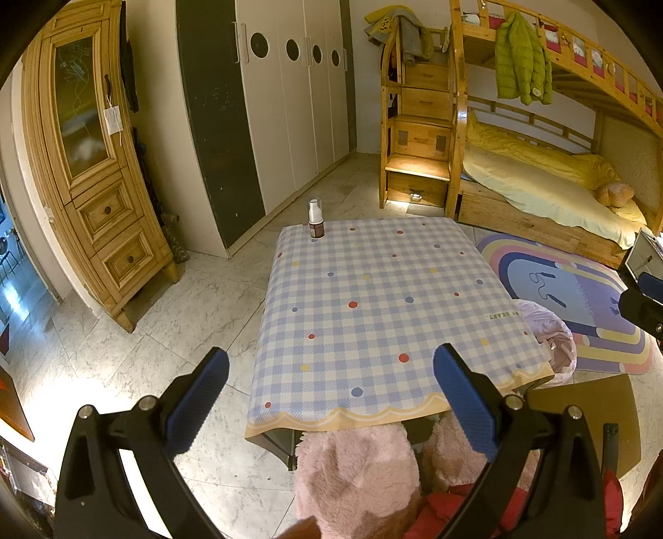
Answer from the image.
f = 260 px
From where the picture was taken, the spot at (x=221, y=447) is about 592 mm away.
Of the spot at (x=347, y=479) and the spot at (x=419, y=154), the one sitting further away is the spot at (x=419, y=154).
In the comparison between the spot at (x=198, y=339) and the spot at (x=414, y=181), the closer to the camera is the spot at (x=198, y=339).
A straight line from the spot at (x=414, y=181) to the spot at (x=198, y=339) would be 1535 mm long.
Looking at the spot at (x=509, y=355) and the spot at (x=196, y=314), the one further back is the spot at (x=196, y=314).
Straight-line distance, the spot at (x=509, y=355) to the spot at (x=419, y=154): 1661 mm.
